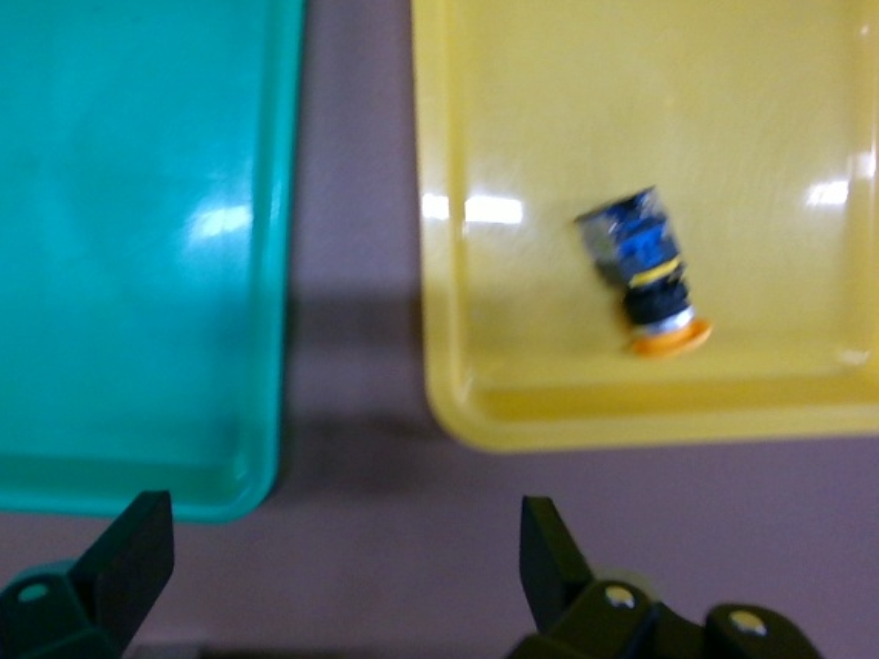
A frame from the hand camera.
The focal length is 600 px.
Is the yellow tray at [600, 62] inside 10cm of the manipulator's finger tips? no
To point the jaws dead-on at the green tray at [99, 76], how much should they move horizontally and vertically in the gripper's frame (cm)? 13.4cm left, 15.3cm up
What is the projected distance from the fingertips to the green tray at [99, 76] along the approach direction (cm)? ~15.2cm
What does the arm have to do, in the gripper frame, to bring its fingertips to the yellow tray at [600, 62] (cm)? 11.9cm right, 16.1cm up, 15.6cm forward
